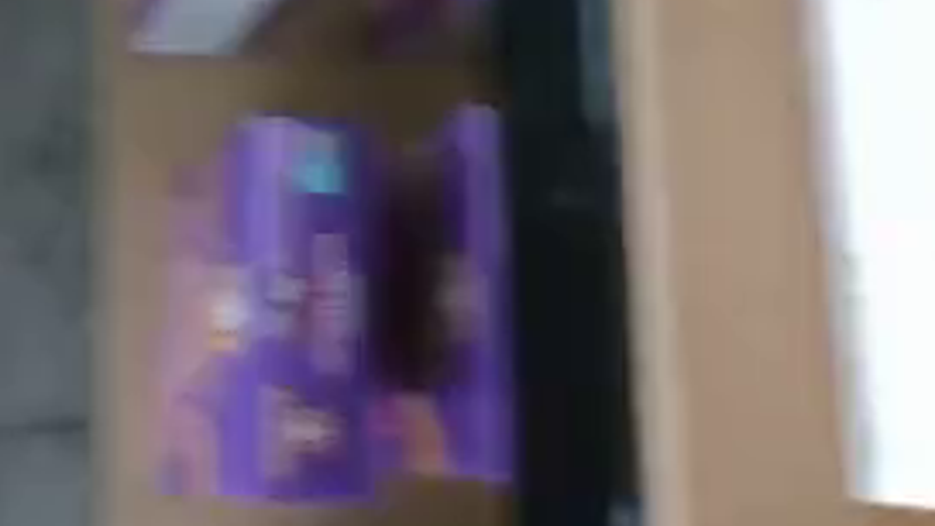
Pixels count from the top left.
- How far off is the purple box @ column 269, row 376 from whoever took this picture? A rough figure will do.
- About 74 centimeters
